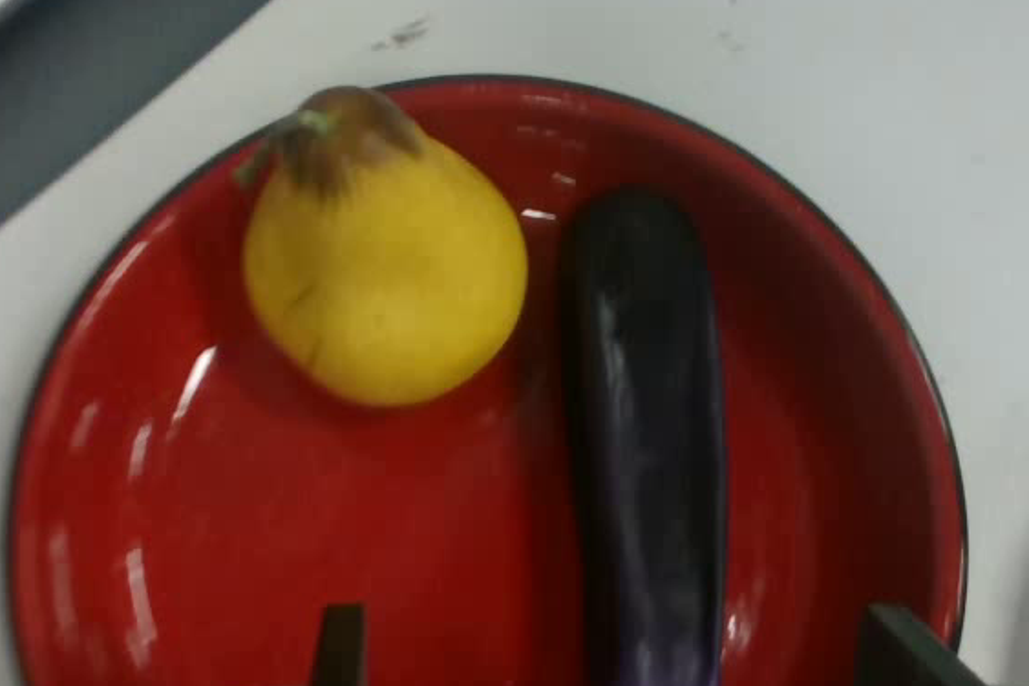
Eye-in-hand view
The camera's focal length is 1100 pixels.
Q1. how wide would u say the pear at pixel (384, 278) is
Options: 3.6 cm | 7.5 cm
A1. 7.5 cm

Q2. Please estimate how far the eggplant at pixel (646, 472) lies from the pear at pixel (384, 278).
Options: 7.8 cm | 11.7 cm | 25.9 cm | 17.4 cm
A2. 7.8 cm

